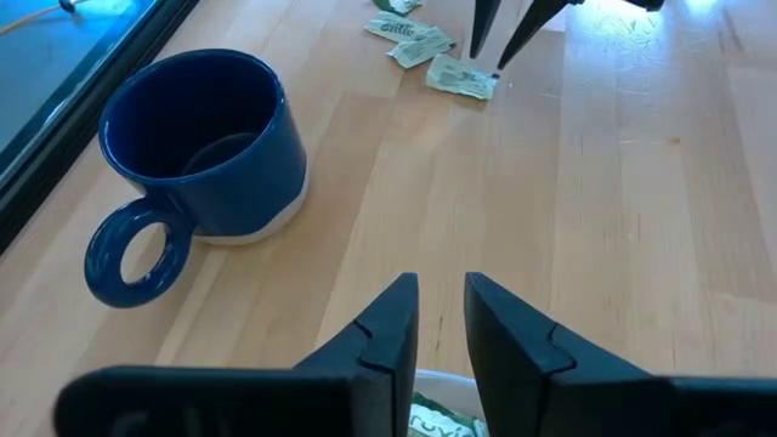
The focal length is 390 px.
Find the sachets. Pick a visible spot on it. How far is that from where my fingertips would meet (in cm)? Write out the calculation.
Where the fingertips would meet: at (428, 291), depth ≈ 11.0 cm
Sachets: at (461, 78), depth ≈ 35.8 cm
Forward = object depth − fingertip depth = 35.8 − 11.0 = 24.8 cm
Right of the fingertips ≈ 5.4 cm
Down from the fingertips ≈ -15.1 cm
Distance = √(forward² + right² + down²) = √(24.8² + 5.4² + (-15.1)²) = 29.5 cm
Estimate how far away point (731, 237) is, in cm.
27.8
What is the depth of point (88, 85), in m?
0.35
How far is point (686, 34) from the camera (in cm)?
38.4
